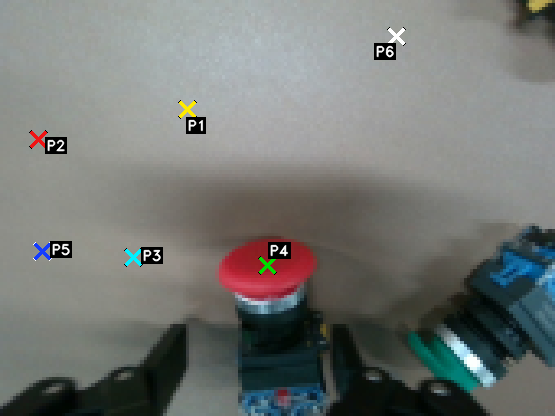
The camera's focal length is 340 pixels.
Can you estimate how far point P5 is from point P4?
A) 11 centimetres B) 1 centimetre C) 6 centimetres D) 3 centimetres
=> A
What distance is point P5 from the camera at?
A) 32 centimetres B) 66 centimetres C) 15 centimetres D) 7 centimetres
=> C
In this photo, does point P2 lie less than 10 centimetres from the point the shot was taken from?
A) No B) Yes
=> A
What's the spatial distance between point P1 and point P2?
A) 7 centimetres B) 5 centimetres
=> A
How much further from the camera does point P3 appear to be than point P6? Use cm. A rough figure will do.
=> 2 centimetres.
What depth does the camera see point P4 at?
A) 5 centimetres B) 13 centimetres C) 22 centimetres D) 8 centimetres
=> B
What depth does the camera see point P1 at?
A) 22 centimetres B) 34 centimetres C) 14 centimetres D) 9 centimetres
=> C
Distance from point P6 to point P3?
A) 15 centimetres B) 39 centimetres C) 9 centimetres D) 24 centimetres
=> A
